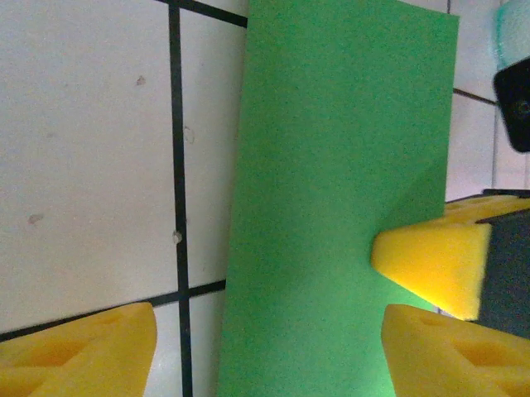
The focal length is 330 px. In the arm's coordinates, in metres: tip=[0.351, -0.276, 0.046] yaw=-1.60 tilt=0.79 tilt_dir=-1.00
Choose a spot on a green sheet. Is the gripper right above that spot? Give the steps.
Green sheet: at (349, 83)
Spot straight below the gripper: (206, 289)
Error right in the image ≈ 0.045 m
Error up in the image ≈ 0.076 m
Image right, in the arm's axes = (cos(yaw), sin(yaw)) = (cos(-1.60), sin(-1.60)) = (-0.029, -1.000)
Image up, in the arm's axes = (-sin(yaw), cos(yaw)) = (1.000, -0.029)
Move = error right · image right + error up · image up = 0.045 · (-0.029, -1.000) + 0.076 · (1.000, -0.029) = (0.075, -0.047) m
Goal = tip + move = (0.351, -0.276) + (0.075, -0.047) = (0.426, -0.323) m
Length of the move = √(0.075² + (-0.047)²) = 0.089 m
Lined up (within 0.02 m)? 0.089 ≥ 0.02, so no
